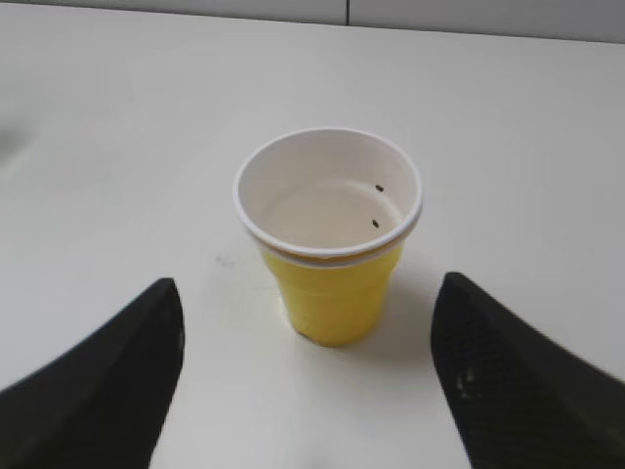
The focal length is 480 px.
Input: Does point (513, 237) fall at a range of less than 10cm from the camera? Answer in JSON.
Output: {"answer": false}
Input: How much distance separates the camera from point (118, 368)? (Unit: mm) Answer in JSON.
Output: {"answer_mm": 82}
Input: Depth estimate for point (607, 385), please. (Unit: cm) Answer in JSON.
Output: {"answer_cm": 7.5}
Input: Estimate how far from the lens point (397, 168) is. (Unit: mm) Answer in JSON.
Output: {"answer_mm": 198}
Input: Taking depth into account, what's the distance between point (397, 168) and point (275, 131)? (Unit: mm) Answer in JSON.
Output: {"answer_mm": 158}
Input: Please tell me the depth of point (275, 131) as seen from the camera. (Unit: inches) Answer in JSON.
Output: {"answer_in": 13.3}
